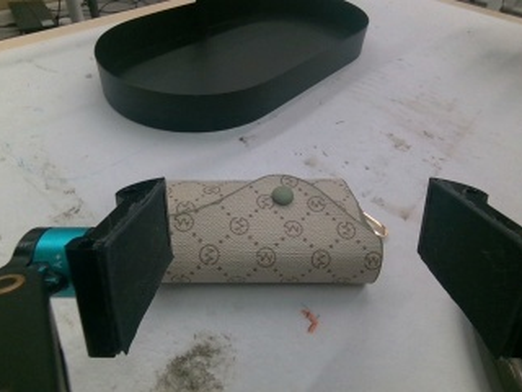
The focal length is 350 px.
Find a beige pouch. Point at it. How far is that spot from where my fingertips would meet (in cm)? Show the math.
Where the fingertips would meet: at (296, 216), depth ≈ 11.2 cm
Beige pouch: at (248, 237), depth ≈ 15.6 cm
Forward = object depth − fingertip depth = 15.6 − 11.2 = 4.4 cm
Right of the fingertips ≈ -1.7 cm
Down from the fingertips ≈ 1.2 cm
Straight-line distance = √(forward² + right² + down²) = √(4.4² + (-1.7)² + 1.2²) = 4.9 cm
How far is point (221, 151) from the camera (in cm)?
24.4
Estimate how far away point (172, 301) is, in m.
0.161
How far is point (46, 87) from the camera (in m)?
0.285
